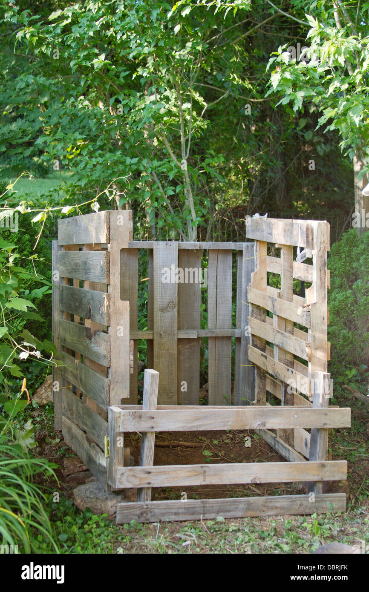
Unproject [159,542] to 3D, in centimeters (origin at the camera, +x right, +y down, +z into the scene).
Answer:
(-15, 145, 292)

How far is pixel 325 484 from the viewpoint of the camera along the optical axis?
348 cm

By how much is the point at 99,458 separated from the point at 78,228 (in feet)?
5.86

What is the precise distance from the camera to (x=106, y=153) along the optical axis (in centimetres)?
568

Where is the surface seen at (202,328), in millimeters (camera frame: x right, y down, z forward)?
(207, 367, 5680)

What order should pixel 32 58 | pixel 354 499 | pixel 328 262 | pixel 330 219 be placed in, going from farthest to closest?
pixel 330 219, pixel 32 58, pixel 328 262, pixel 354 499

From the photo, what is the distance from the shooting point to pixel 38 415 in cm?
512

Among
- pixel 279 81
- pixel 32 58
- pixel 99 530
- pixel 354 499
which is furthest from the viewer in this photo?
pixel 32 58

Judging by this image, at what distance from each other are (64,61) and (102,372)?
423 cm

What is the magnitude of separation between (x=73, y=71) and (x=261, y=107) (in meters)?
4.52

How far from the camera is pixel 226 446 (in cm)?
439

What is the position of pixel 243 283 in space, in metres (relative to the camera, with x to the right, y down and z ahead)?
(0.56, -0.12, 4.74)

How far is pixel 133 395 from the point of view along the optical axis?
14.9ft

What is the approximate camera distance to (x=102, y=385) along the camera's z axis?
346 cm

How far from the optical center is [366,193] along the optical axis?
11.4 feet

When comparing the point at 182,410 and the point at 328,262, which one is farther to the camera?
the point at 328,262

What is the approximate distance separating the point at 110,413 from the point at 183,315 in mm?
1632

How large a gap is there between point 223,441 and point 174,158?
133 inches

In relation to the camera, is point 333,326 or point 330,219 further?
point 330,219

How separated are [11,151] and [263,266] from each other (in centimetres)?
357

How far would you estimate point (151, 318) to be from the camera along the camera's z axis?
454 cm

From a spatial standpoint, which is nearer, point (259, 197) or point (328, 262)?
point (328, 262)

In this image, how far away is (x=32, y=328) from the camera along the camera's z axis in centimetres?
571
